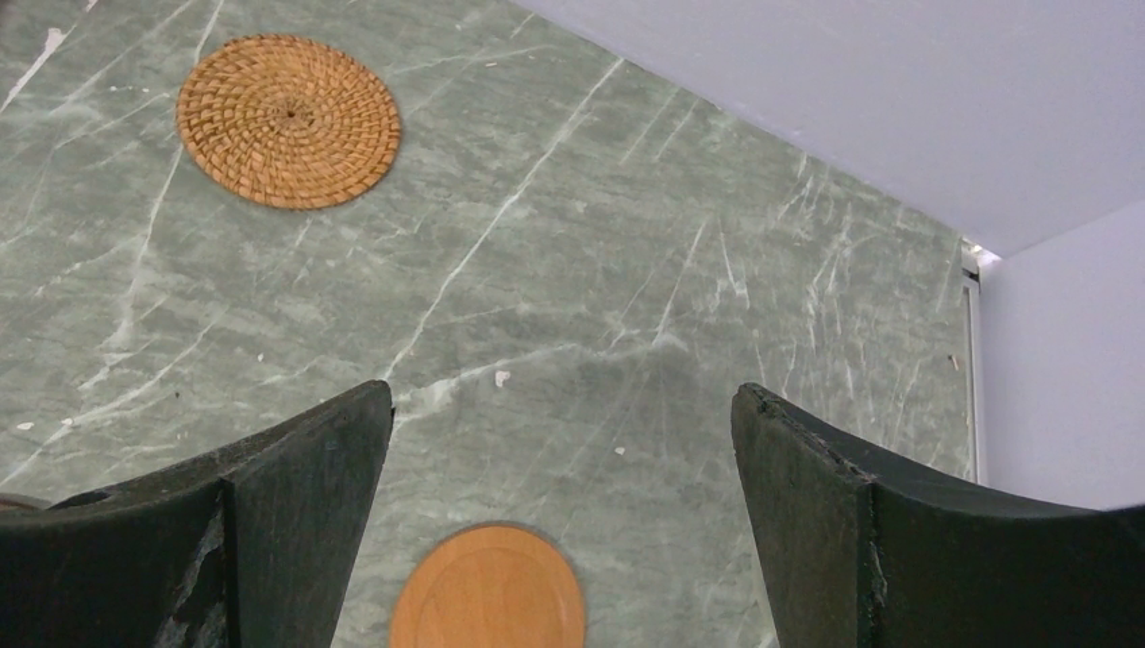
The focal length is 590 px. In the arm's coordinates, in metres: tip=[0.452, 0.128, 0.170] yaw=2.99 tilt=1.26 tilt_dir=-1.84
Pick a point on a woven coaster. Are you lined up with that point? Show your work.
Woven coaster: pixel (284, 111)
Spot straight below the gripper: (465, 470)
Error right in the image ~ -0.111 m
Error up in the image ~ 0.180 m
Image right, in the arm's axes = (cos(yaw), sin(yaw)) = (cos(2.99), sin(2.99)) = (-0.989, 0.151)
Image up, in the arm's axes = (-sin(yaw), cos(yaw)) = (-0.151, -0.989)
Move = error right * image right + error up * image up = -0.111 * (-0.989, 0.151) + 0.180 * (-0.151, -0.989) = (0.083, -0.195) m
Goal = tip + move = (0.452, 0.128) + (0.083, -0.195) = (0.535, -0.067) m
Length of the move = sqrt(0.083**2 + (-0.195)**2) = 0.212 m
Lined up (within 0.02 m)? 0.212 >= 0.02, so no
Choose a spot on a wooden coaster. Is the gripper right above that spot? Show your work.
Wooden coaster: pixel (490, 594)
Spot straight below the gripper: (465, 470)
Error right in the image ~ 0.016 m
Error up in the image ~ -0.056 m
Image right, in the arm's axes = (cos(yaw), sin(yaw)) = (cos(2.99), sin(2.99)) = (-0.989, 0.151)
Image up, in the arm's axes = (-sin(yaw), cos(yaw)) = (-0.151, -0.989)
Move = error right * image right + error up * image up = 0.016 * (-0.989, 0.151) + (-0.056) * (-0.151, -0.989) = (-0.007, 0.058) m
Goal = tip + move = (0.452, 0.128) + (-0.007, 0.058) = (0.445, 0.186) m
Length of the move = sqrt((-0.007)**2 + 0.058**2) = 0.058 m
Lined up (within 0.02 m)? 0.058 >= 0.02, so no
